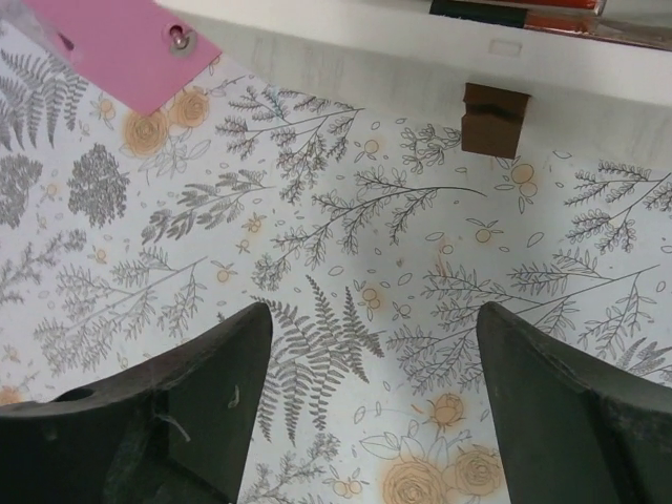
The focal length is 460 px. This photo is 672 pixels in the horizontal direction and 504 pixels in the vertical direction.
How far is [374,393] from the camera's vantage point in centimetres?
28.2

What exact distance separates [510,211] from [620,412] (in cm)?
21.3

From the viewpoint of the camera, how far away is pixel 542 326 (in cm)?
25.0

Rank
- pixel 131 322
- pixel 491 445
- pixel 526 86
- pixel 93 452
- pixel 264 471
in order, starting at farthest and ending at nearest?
pixel 131 322 > pixel 264 471 > pixel 491 445 > pixel 526 86 > pixel 93 452

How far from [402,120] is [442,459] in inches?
8.23

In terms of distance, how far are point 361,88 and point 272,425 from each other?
225mm

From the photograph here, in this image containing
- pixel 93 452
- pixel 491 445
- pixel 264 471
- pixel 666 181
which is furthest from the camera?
pixel 264 471

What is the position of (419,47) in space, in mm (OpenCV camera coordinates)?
(25, -61, 134)

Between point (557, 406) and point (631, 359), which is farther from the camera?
point (631, 359)

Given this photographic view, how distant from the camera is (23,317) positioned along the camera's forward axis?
15.15 inches

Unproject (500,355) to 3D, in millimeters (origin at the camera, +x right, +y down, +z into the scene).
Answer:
(45, 28, 121)

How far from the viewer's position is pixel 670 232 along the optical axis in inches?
9.00

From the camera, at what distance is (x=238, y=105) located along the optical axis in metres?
0.324

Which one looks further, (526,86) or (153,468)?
(526,86)

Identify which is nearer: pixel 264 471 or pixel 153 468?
pixel 153 468

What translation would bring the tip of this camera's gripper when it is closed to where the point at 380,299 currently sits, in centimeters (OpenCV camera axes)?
(1.6, 1.0, 13.5)

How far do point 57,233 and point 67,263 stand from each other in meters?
0.026

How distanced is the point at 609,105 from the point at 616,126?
0.020m

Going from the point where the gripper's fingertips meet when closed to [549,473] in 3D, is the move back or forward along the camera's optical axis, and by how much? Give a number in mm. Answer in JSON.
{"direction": "back", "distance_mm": 63}

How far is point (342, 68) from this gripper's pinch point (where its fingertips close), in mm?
90

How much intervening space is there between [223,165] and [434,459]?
9.39 inches

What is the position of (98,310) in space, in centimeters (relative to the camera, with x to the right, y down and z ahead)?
(-17.9, 4.4, 35.9)

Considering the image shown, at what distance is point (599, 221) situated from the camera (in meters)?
0.241

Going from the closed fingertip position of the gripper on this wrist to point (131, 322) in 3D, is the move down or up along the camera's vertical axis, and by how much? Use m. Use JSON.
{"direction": "down", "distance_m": 0.032}

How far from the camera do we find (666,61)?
11.1cm

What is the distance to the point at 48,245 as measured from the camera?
0.379 metres

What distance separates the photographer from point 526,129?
166mm
